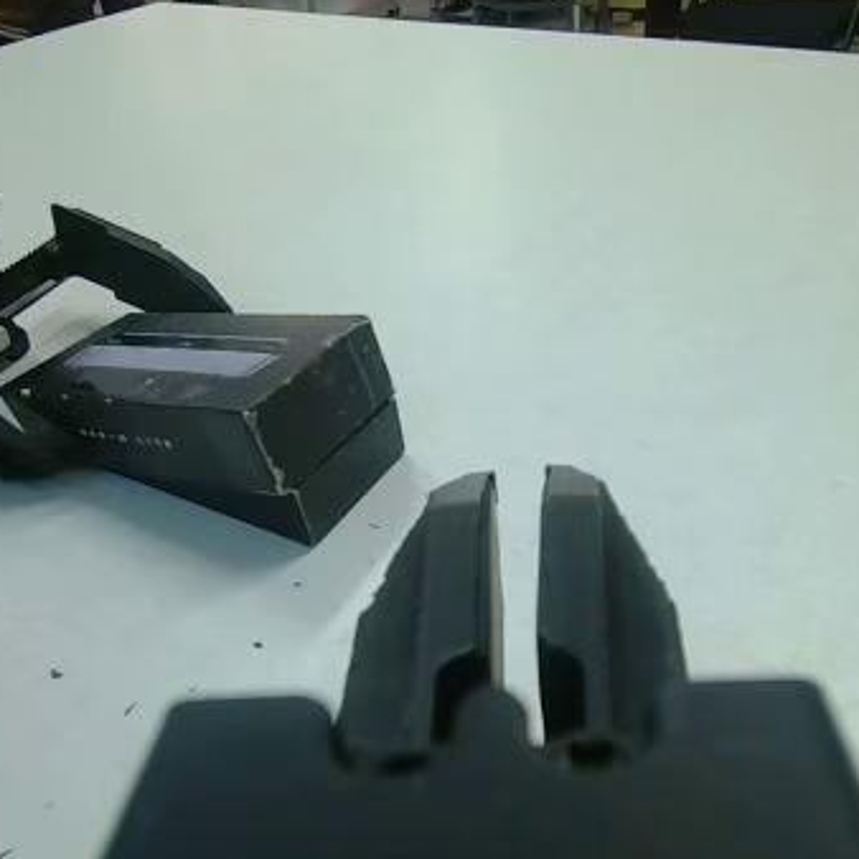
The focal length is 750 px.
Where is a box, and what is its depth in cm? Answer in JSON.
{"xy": [263, 418], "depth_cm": 18.0}
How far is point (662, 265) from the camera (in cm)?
30.8
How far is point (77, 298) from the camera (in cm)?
31.4
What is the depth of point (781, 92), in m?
0.480
